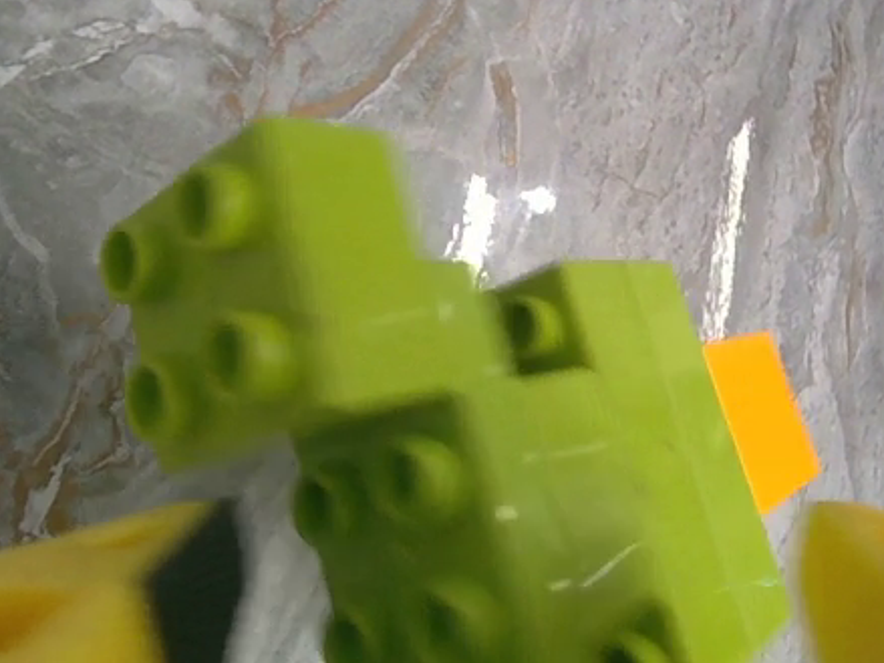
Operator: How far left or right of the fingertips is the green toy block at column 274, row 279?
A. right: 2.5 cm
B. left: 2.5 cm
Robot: B
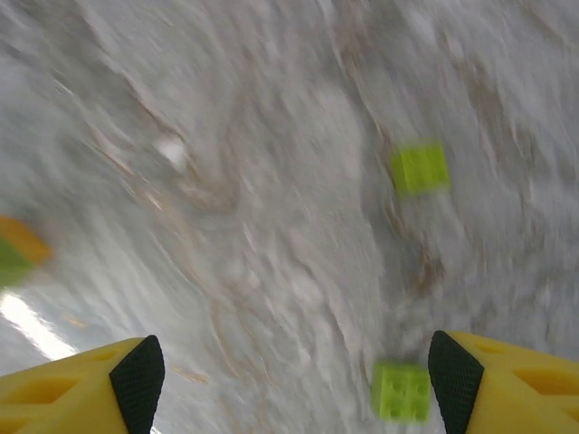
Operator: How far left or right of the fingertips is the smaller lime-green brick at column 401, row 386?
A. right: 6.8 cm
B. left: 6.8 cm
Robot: A
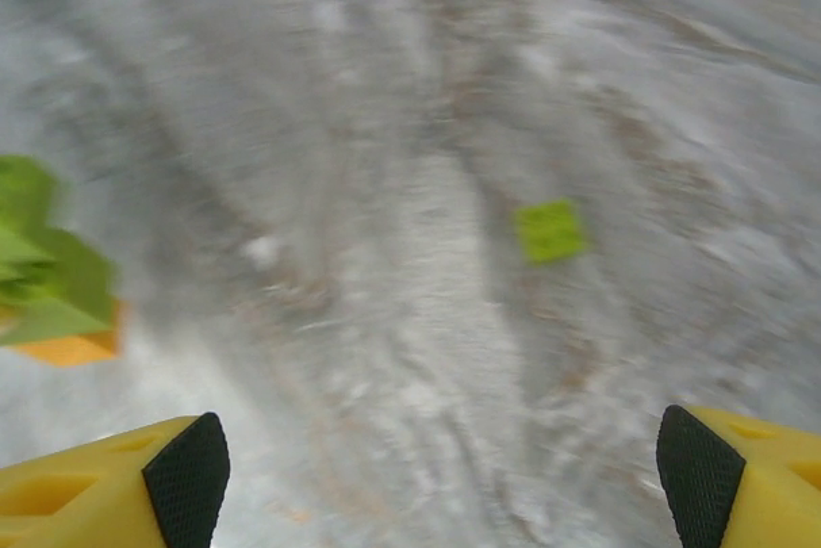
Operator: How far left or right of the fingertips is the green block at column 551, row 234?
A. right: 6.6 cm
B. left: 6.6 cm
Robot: A
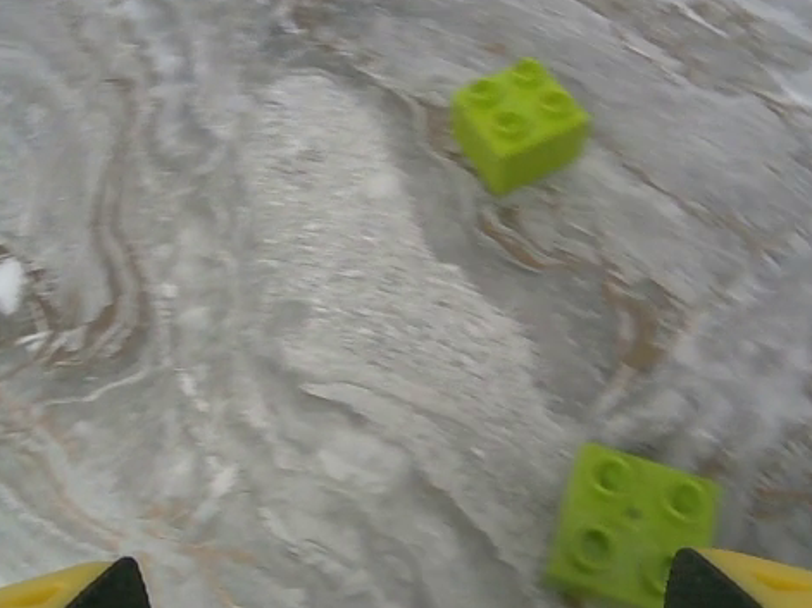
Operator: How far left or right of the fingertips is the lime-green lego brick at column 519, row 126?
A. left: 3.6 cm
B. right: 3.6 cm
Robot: B
